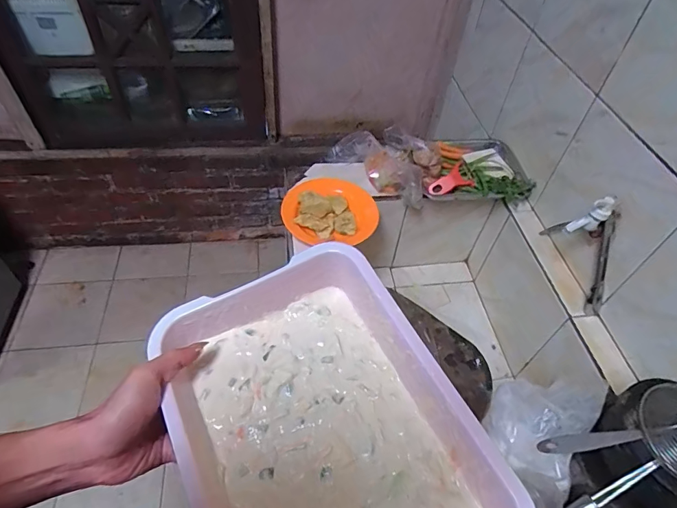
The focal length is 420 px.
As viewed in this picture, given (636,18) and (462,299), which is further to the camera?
(462,299)

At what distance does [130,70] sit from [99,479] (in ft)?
4.203

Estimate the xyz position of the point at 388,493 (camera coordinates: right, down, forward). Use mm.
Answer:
(44, 211, 373)

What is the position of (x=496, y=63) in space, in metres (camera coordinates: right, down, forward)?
(0.437, -0.526, 1.168)

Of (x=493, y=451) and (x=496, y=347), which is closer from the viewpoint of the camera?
(x=493, y=451)

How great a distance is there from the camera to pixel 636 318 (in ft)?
2.440

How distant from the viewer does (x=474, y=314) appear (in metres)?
1.162

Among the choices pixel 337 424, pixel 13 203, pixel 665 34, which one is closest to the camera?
pixel 337 424

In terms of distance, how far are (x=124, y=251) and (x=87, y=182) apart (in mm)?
344

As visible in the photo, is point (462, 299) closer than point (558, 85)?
No

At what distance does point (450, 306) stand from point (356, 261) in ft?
2.499

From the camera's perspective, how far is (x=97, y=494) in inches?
45.48

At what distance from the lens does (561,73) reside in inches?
36.22

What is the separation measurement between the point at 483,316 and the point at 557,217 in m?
0.361

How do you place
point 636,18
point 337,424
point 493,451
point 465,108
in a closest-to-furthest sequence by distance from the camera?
point 493,451
point 337,424
point 636,18
point 465,108

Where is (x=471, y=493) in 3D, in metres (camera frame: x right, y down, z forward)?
(0.117, 0.211, 0.373)

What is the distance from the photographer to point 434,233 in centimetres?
114.8

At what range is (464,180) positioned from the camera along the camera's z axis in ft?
3.355

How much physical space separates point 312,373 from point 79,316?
60.39 inches

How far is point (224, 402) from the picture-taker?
0.421 metres

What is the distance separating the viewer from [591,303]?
0.844 meters

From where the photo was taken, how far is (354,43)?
144.4cm

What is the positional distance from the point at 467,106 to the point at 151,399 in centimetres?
128.5
